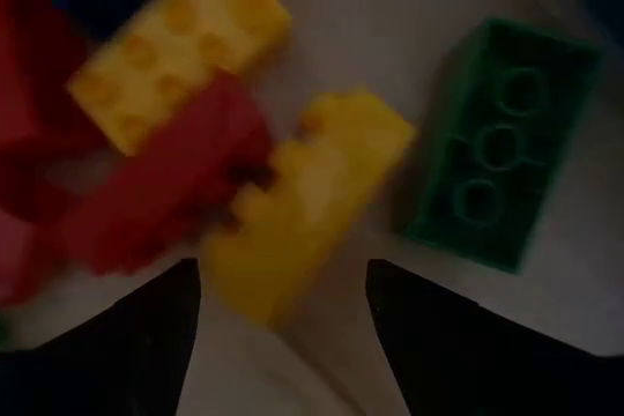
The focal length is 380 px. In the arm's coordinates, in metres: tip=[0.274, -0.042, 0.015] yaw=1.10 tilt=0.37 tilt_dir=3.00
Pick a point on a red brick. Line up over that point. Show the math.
Red brick: at (163, 198)
Where the gripper would land: (292, 276)
Gap right in the image ≈ -0.035 m
Gap up in the image ≈ 0.023 m
Image right, in the arm's axes = (cos(yaw), sin(yaw)) = (cos(1.10), sin(1.10)) = (0.454, 0.891)
Image up, in the arm's axes = (-sin(yaw), cos(yaw)) = (-0.891, 0.454)
Move = gap right * image right + gap up * image up = -0.035 * (0.454, 0.891) + 0.023 * (-0.891, 0.454) = (-0.036, -0.021) m
Goal = tip + move = (0.274, -0.042) + (-0.036, -0.021) = (0.238, -0.063) m
Length of the move = sqrt((-0.036)^2 + (-0.021)^2) = 0.042 m
Lined up before moving (within 0.02 m)? 0.042 >= 0.02, so no
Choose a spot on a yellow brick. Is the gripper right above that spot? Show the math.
Yellow brick: at (303, 198)
Where the gripper would land: (292, 276)
Gap right in the image ≈ 0.003 m
Gap up in the image ≈ 0.022 m
Image right, in the arm's axes = (cos(yaw), sin(yaw)) = (cos(1.10), sin(1.10)) = (0.454, 0.891)
Image up, in the arm's axes = (-sin(yaw), cos(yaw)) = (-0.891, 0.454)
Move = gap right * image right + gap up * image up = 0.003 * (0.454, 0.891) + 0.022 * (-0.891, 0.454) = (-0.018, 0.013) m
Goal = tip + move = (0.274, -0.042) + (-0.018, 0.013) = (0.256, -0.029) m
Length of the move = sqrt((-0.018)^2 + 0.013^2) = 0.022 m
Lined up (within 0.02 m)? 0.022 >= 0.02, so no
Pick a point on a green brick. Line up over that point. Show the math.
Green brick: at (492, 146)
Where the gripper would land: (292, 276)
Gap right in the image ≈ 0.058 m
Gap up in the image ≈ 0.038 m
Image right, in the arm's axes = (cos(yaw), sin(yaw)) = (cos(1.10), sin(1.10)) = (0.454, 0.891)
Image up, in the arm's axes = (-sin(yaw), cos(yaw)) = (-0.891, 0.454)
Move = gap right * image right + gap up * image up = 0.058 * (0.454, 0.891) + 0.038 * (-0.891, 0.454) = (-0.008, 0.069) m
Goal = tip + move = (0.274, -0.042) + (-0.008, 0.069) = (0.266, 0.027) m
Length of the move = sqrt((-0.008)^2 + 0.069^2) = 0.069 m
Lined up before moving (within 0.02 m)? 0.069 >= 0.02, so no
